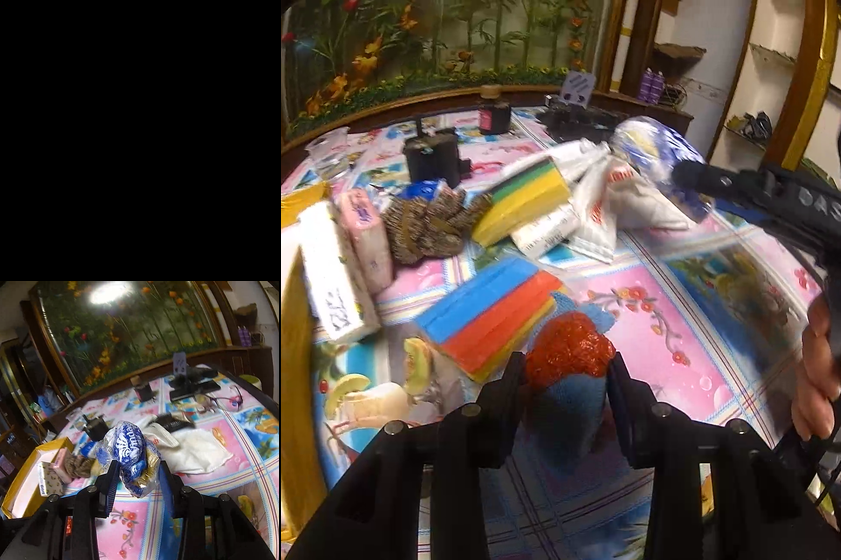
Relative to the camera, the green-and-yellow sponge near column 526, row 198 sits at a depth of 18 centimetres.
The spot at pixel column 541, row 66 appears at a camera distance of 108 centimetres.
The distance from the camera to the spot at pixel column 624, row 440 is 7 centimetres.
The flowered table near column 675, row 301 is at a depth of 19 centimetres.
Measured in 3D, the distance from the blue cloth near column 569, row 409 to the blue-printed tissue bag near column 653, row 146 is 16 centimetres.
